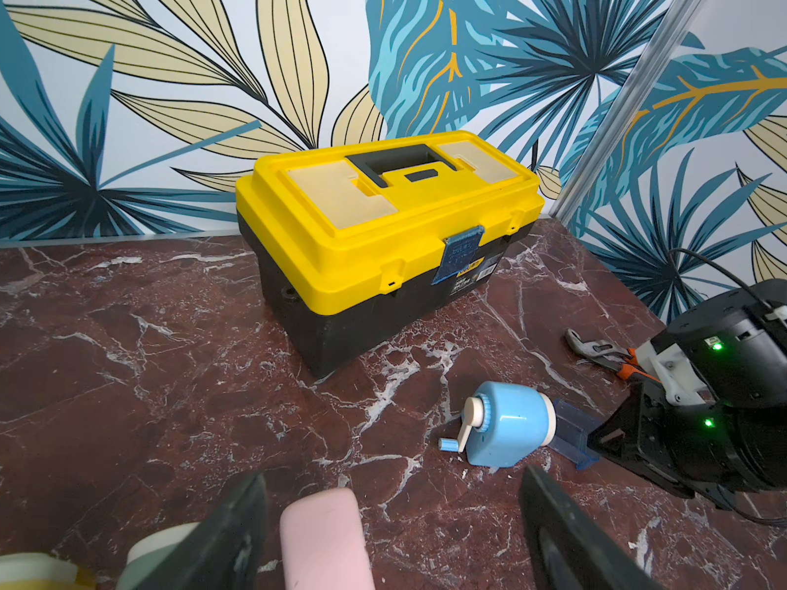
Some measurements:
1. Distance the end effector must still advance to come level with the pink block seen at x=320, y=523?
About 0.07 m along the axis.
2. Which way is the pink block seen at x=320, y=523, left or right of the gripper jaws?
Left, judging by the image.
